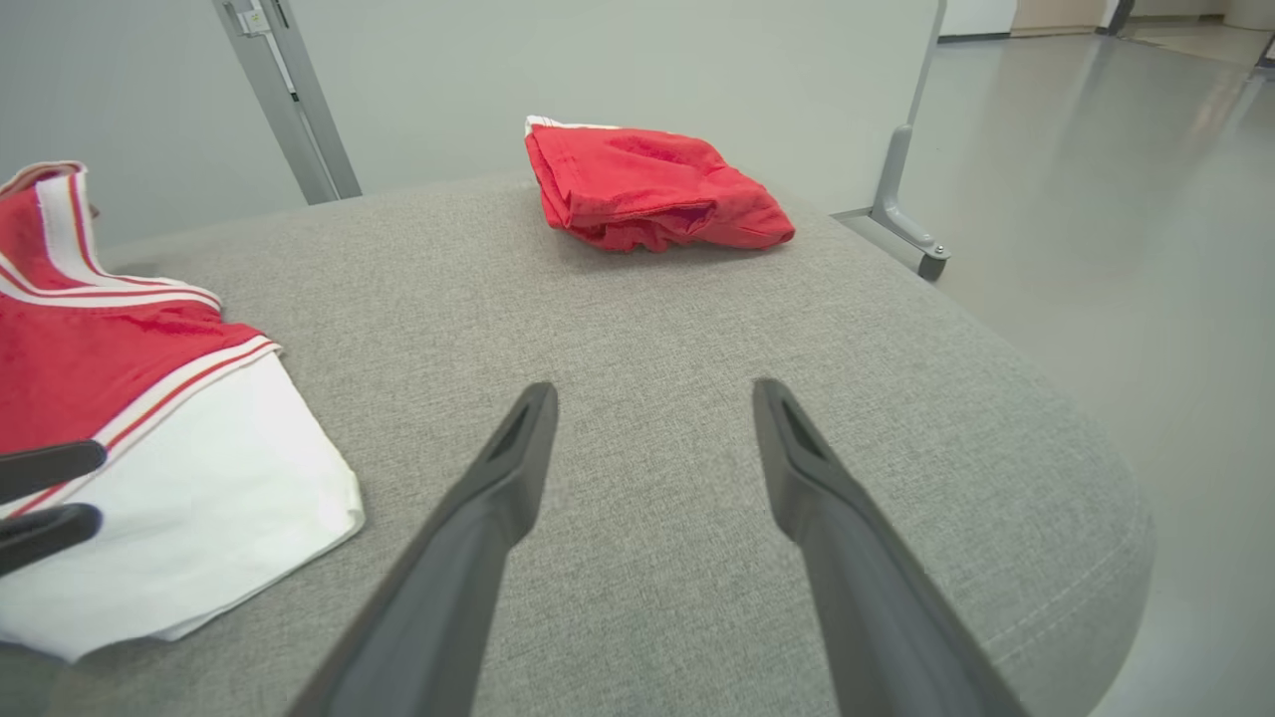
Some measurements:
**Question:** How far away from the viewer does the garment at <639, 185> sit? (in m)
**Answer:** about 0.29 m

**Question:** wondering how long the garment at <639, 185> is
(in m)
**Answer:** about 0.15 m

